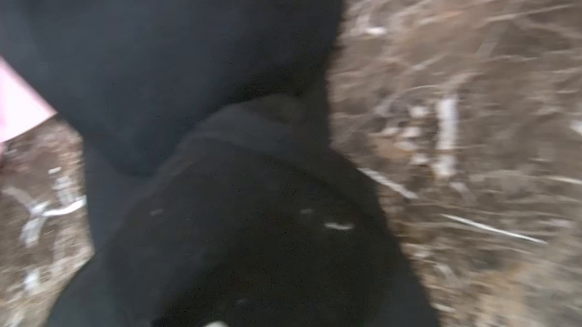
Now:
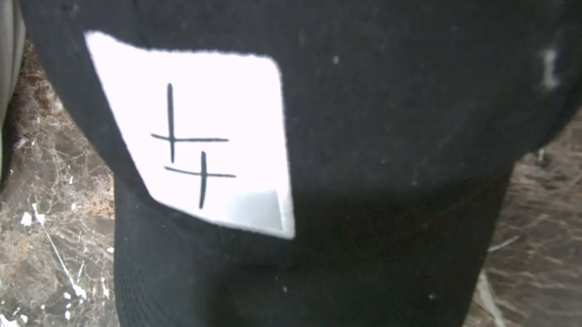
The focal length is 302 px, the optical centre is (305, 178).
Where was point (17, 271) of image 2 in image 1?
out of view
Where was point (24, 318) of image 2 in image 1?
out of view
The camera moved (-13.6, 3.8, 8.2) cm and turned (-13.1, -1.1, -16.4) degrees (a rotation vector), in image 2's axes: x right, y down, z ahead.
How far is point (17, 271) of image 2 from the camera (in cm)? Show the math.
In image 1: out of view, so can't triangulate
Depth by eye: about 18.7 cm
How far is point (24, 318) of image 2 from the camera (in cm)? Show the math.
In image 1: out of view, so can't triangulate
Depth by eye: about 18.7 cm
